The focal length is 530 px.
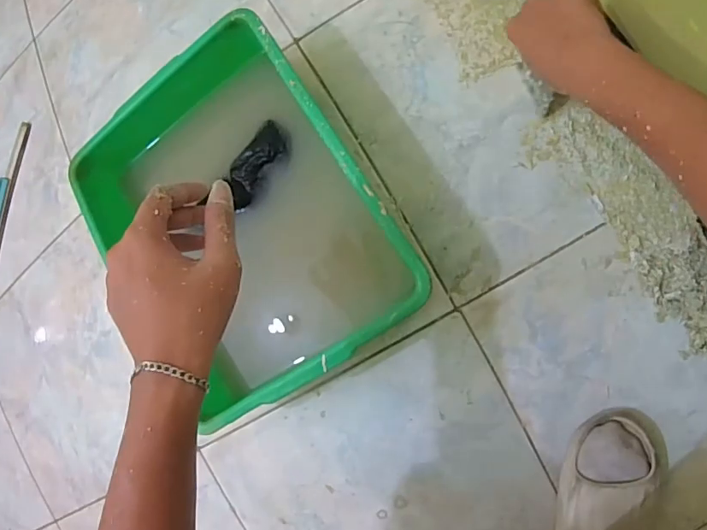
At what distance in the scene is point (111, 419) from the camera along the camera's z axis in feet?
2.39

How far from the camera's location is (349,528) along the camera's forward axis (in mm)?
608

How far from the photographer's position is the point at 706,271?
47.9 centimetres

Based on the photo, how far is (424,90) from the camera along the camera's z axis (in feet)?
1.96

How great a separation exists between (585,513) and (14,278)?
0.91 meters

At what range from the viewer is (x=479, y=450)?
566 mm

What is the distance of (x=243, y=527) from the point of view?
64.7 cm

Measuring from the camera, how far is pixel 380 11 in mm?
612

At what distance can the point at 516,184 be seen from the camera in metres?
0.57

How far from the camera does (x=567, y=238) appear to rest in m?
0.55

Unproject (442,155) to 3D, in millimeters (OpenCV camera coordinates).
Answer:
(101, -126, 589)

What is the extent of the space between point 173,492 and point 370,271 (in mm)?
535

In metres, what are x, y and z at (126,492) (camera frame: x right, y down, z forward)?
(-0.134, 0.130, 0.266)

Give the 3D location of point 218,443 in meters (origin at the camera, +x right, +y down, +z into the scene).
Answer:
(-0.184, 0.237, 0.663)
